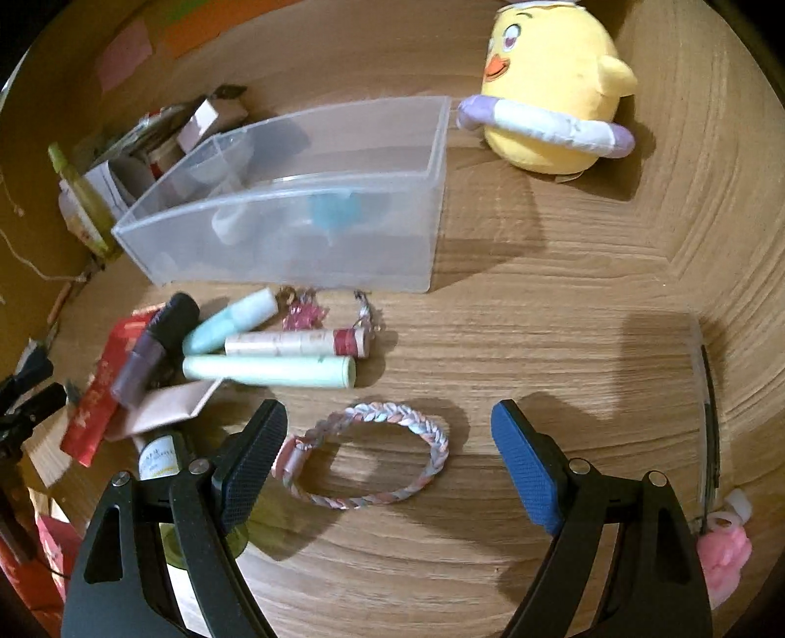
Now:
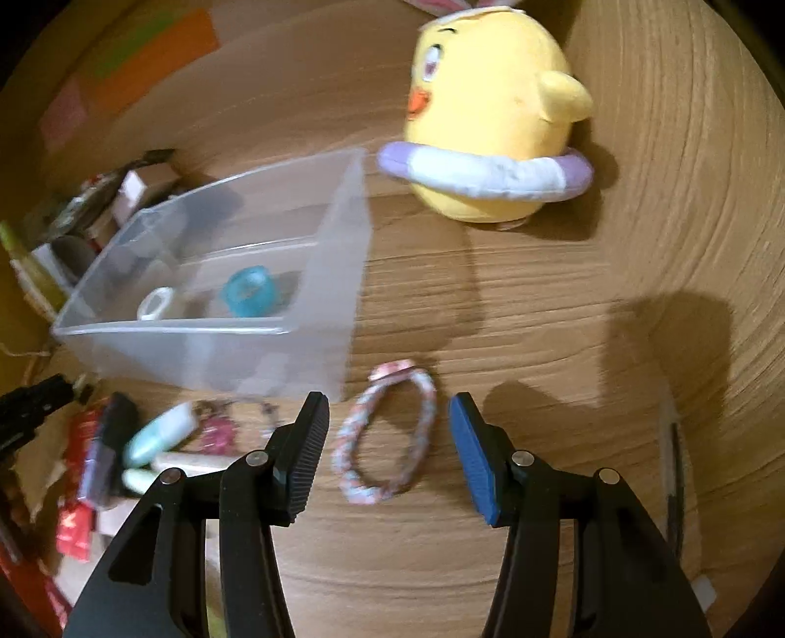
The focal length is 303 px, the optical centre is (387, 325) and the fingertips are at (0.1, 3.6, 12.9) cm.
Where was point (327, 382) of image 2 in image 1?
[419, 275]
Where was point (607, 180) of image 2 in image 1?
[646, 150]
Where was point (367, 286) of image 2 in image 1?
[446, 209]
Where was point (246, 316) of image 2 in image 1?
[329, 226]
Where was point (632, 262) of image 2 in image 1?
[665, 215]
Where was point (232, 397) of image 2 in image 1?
[318, 286]
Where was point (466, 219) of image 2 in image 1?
[529, 167]
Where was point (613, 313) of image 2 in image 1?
[647, 255]
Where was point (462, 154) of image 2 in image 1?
[537, 108]
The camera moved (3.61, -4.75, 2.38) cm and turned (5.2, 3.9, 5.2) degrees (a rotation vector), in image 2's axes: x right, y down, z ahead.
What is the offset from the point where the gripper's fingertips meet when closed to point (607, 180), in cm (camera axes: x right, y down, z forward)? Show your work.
Match in image 1: (646, 150)
Lens distortion: too large to triangulate
Depth by eye ≈ 15.7 cm
Right of the camera ≈ 15.9 cm
Down from the camera ≈ -10.5 cm
From the fingertips = (right, down, depth) - fingertips = (15.9, -10.5, 15.7) - (0.1, 3.6, 12.9) = (15.8, -14.1, 2.8) cm
Between the fingers? no
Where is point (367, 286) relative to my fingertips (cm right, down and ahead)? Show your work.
Match in image 1: (446, 209)
Lens distortion: too large to triangulate
Depth by eye ≈ 20.5 cm
Right of the camera = (x - centre x) × depth / focal length = (367 - 387) × 20.5 / 303 = -1.4 cm
Down from the camera = (y - centre y) × depth / focal length = (286 - 325) × 20.5 / 303 = -2.6 cm
From the fingertips = (right, down, depth) - fingertips = (-1.4, -2.6, 20.5) - (0.1, 3.6, 12.9) = (-1.5, -6.2, 7.6) cm
Between the fingers? no
